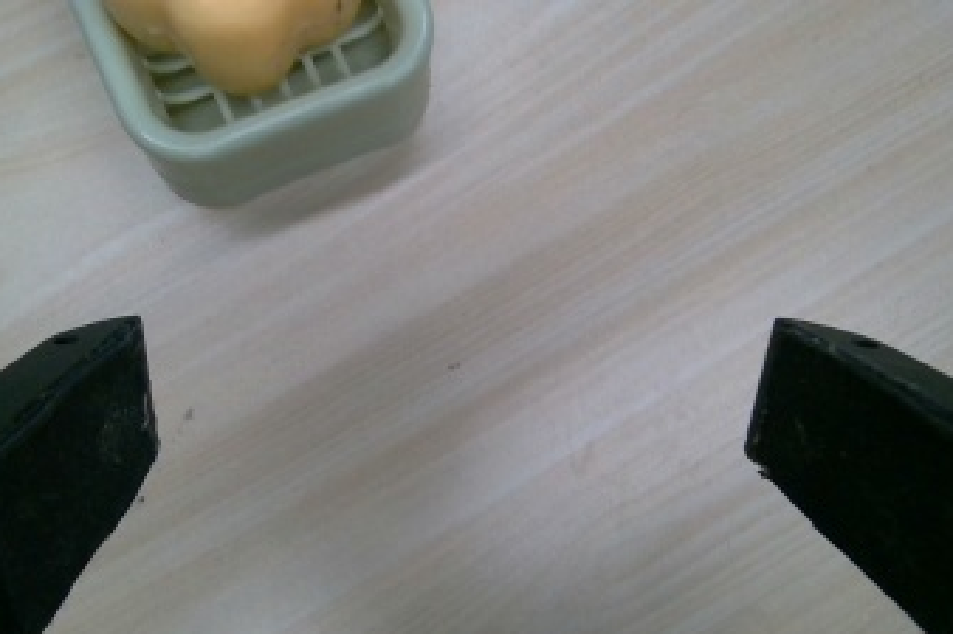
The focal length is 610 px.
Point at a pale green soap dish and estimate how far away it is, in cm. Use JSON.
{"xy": [226, 145], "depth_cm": 15.0}
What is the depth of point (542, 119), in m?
0.19
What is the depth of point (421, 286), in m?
0.18
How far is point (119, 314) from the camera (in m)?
0.18
